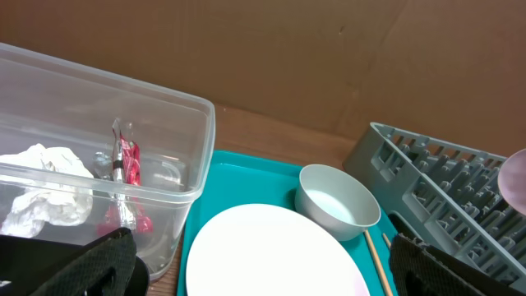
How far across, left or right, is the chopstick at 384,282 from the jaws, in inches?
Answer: 5.6 right
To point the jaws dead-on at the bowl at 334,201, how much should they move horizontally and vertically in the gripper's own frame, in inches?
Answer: 4.3 right, 7.1 down
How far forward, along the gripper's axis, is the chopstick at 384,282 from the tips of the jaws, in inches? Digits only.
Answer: 5.6
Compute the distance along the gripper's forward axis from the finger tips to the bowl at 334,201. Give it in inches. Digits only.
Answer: 10.4
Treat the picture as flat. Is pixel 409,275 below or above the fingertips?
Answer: below
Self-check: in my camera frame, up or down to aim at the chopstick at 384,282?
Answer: down
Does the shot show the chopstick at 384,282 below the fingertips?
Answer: yes
